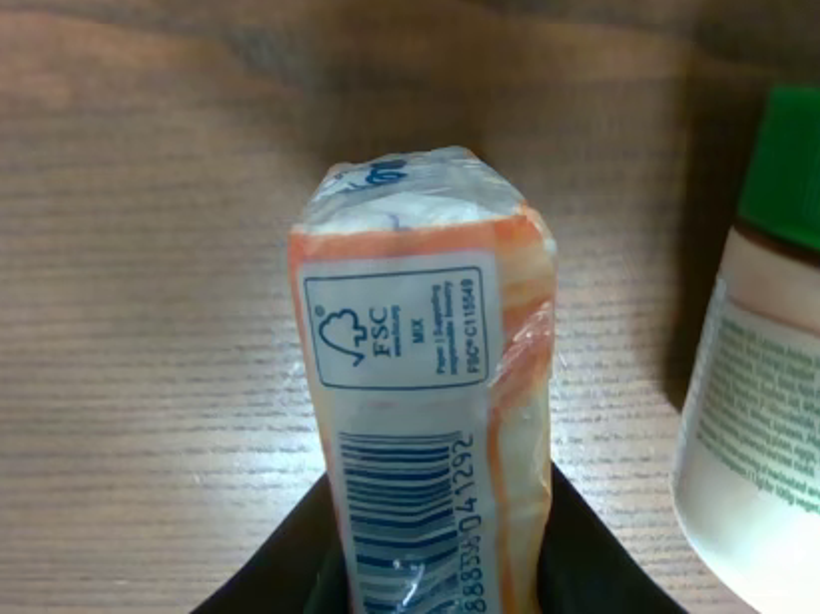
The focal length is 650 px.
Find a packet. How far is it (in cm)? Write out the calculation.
Location: (419, 238)
Opposite edges: (310, 380), (547, 380)
Size in the image = 547 - 310 = 237 px
Real size ~ 2.2 cm
Distance = focal length * real size / size in the image = 650 * 2.2 / 237 = 6.0 cm
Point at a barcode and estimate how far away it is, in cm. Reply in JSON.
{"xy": [398, 467], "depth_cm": 5.9}
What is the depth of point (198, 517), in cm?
15.9
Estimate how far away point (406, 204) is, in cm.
5.7
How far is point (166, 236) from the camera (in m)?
0.137
